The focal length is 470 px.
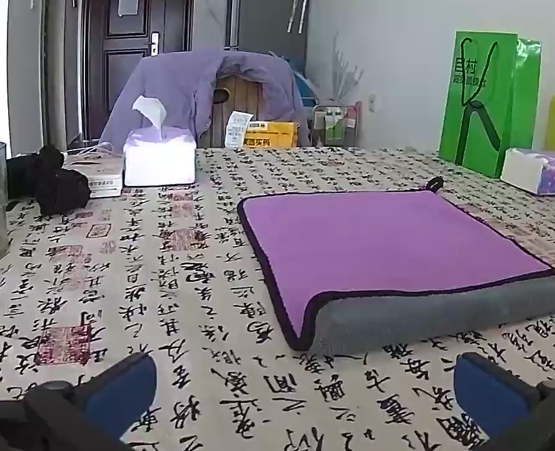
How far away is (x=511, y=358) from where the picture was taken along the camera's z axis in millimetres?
294

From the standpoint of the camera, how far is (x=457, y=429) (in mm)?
234

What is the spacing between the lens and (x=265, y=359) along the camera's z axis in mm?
297

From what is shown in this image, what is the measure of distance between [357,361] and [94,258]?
0.270 meters

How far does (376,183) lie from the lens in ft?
2.342

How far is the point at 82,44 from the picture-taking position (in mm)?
4412

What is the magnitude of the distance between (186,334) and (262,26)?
10.630 ft

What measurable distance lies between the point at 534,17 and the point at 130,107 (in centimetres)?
115.0

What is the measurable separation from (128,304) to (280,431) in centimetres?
17.3

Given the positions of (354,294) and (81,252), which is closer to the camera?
(354,294)

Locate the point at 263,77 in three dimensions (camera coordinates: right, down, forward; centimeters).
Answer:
(-4.1, -40.6, 124.8)

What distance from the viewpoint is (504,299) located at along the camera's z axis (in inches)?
13.53

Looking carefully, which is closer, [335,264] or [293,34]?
[335,264]

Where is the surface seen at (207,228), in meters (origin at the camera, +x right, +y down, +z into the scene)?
(-0.076, 0.003, 0.507)

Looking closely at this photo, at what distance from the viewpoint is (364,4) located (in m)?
2.240

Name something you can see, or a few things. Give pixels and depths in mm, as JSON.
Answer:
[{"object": "worktop", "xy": [184, 389], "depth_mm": 262}, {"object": "towel", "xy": [383, 250], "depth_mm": 459}]

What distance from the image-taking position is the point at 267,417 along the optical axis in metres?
0.244

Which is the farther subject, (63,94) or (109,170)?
(63,94)
